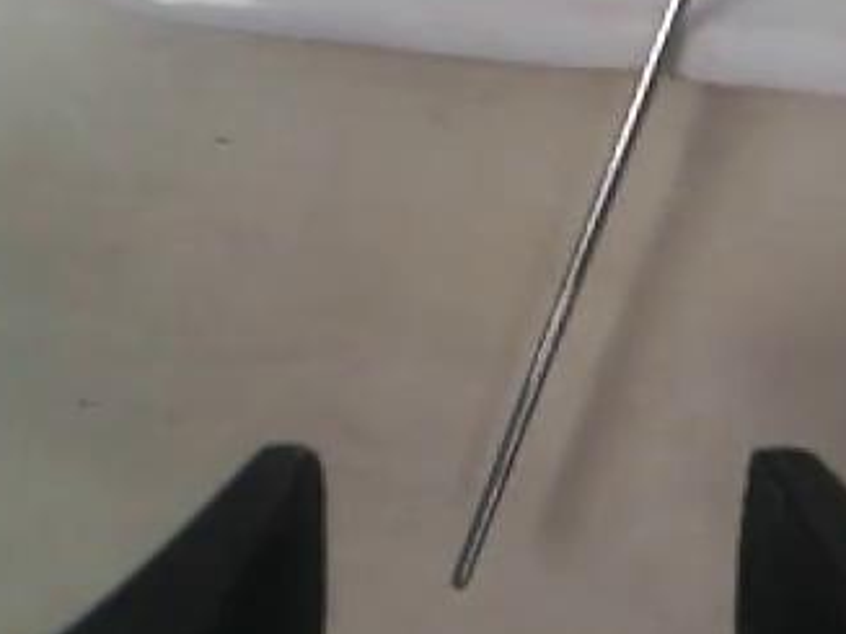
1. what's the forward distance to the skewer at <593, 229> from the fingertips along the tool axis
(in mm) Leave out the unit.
64
